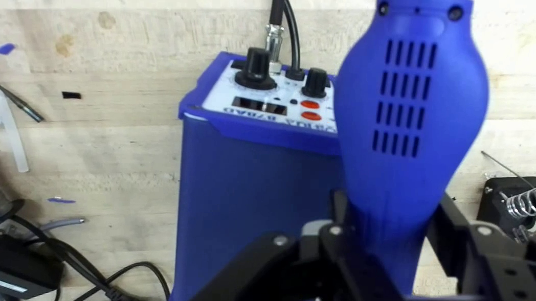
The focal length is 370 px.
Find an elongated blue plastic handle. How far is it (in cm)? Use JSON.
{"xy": [412, 82], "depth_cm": 12.0}
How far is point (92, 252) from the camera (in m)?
0.387
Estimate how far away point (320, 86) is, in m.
0.249
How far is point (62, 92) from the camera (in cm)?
30.5
